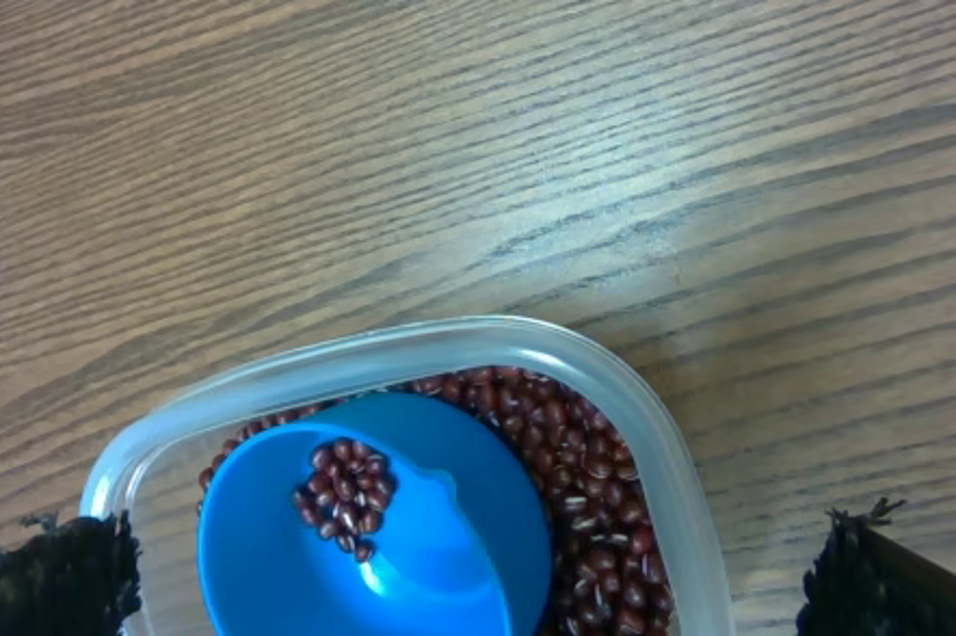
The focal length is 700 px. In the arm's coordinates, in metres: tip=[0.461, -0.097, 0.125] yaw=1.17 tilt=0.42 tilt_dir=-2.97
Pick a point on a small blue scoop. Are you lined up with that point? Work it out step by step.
Small blue scoop: at (412, 619)
Going straight down, the gripper lands at: (563, 411)
Offset right in the image ≈ -0.044 m
Offset up in the image ≈ -0.066 m
Image right, in the arm's axes = (cos(yaw), sin(yaw)) = (cos(1.17), sin(1.17)) = (0.390, 0.921)
Image up, in the arm's axes = (-sin(yaw), cos(yaw)) = (-0.921, 0.390)
Move = offset right · image right + offset up · image up = -0.044 · (0.390, 0.921) + (-0.066) · (-0.921, 0.390) = (0.044, -0.066) m
New position = tip + move = (0.461, -0.097) + (0.044, -0.066) = (0.505, -0.163) m
Distance to move = √(0.044² + (-0.066)²) = 0.079 m
Lined up (within 0.02 m)? 0.079 ≥ 0.02, so no
